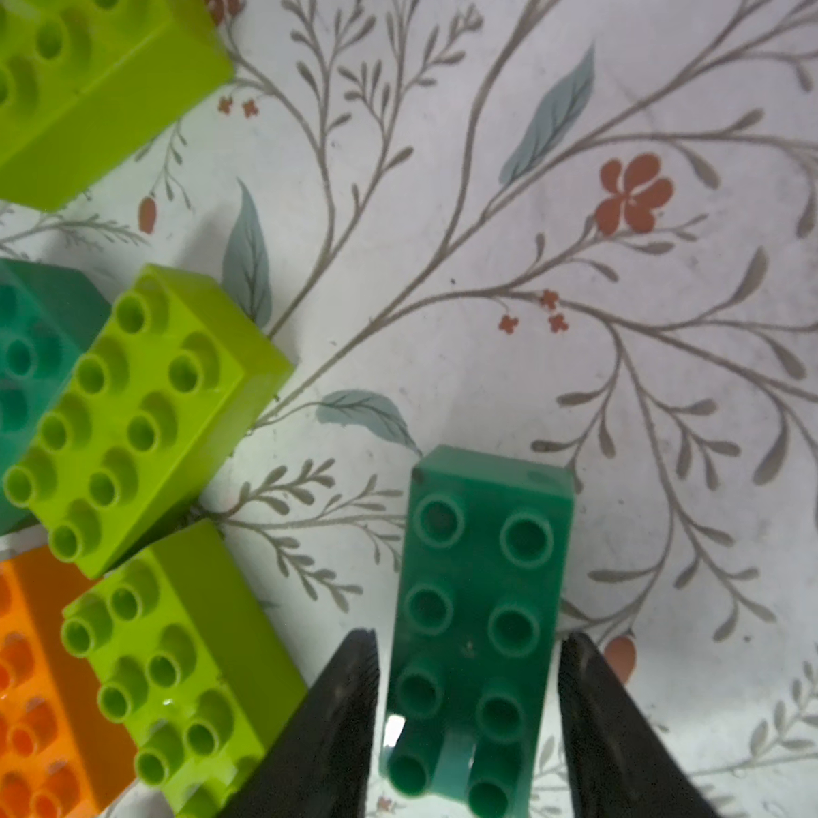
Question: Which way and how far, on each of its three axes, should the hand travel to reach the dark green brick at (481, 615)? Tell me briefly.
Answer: 2mm to the right, 15mm up and 2mm back, gripper frame.

